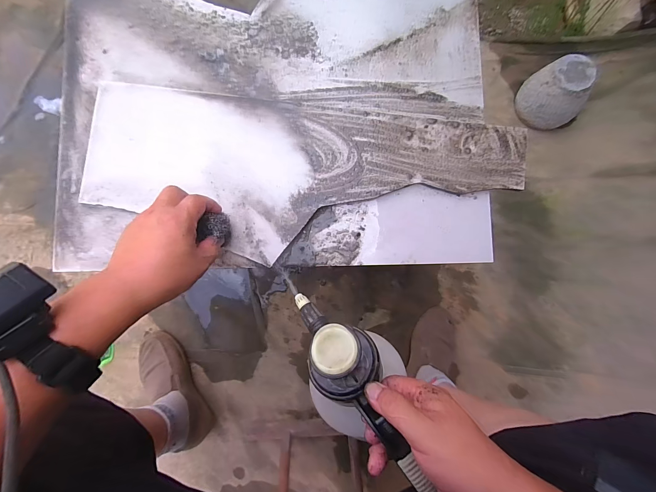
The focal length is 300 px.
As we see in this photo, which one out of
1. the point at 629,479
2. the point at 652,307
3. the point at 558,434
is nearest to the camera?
the point at 629,479

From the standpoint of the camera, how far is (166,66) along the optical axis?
0.423 metres

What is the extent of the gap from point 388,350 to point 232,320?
435 mm

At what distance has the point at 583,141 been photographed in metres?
0.692

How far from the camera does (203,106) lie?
40.9 cm

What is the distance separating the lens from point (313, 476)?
0.659 m

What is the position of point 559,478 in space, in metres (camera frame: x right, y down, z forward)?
(0.225, 0.227, 0.289)

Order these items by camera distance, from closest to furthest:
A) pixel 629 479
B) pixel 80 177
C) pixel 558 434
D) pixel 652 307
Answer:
1. pixel 629 479
2. pixel 558 434
3. pixel 80 177
4. pixel 652 307

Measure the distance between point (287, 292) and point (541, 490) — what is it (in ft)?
1.813

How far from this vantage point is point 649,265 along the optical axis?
68.5 centimetres

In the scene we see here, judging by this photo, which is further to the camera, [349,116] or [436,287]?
[436,287]

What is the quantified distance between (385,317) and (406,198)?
0.374 metres

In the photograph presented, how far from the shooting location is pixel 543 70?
0.662 m

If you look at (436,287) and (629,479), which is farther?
(436,287)

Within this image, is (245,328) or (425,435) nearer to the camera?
(425,435)

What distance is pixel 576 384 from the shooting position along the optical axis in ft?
2.236

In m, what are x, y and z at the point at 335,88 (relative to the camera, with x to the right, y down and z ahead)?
(0.010, -0.227, 0.427)

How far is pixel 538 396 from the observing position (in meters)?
0.696

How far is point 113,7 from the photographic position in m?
0.425

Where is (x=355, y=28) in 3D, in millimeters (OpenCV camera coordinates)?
(40, -317, 431)

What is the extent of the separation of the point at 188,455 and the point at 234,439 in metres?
0.113

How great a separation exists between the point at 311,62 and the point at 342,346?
39.6 centimetres

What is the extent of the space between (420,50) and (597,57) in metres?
0.641
